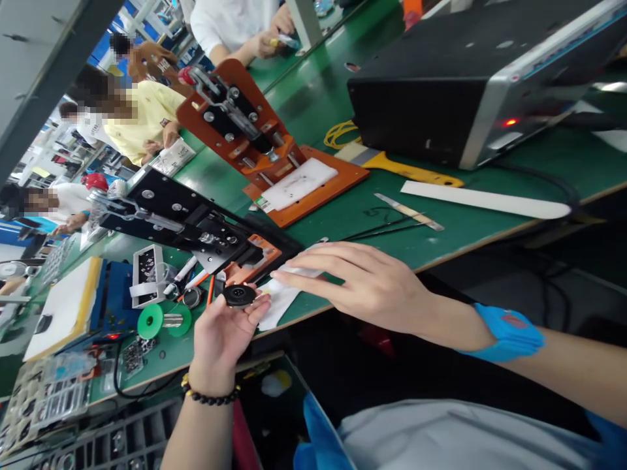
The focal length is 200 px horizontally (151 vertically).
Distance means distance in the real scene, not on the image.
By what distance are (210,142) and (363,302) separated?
307mm

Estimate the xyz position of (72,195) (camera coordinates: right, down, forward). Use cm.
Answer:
(-120.1, -28.0, 68.4)

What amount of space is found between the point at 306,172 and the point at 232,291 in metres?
0.284

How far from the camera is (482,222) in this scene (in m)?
0.302

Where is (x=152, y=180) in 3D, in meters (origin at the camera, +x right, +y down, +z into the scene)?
(-0.173, -0.083, 0.182)

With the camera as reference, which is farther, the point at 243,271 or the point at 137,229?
the point at 243,271

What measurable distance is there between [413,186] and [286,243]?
0.187 meters

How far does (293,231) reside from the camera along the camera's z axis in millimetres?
357

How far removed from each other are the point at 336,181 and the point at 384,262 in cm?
19.9

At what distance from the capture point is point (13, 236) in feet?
6.023

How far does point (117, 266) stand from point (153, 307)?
0.242m

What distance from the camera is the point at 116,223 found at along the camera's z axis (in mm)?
179

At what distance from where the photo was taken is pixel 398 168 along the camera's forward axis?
0.344m

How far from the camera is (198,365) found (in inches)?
8.95

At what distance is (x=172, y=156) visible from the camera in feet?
2.132

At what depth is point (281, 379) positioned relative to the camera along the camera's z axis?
2.658ft

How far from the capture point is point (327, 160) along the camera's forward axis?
386mm

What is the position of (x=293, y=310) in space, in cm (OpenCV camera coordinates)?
(-2.7, 14.0, 29.8)

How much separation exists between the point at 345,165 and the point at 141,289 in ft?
1.692
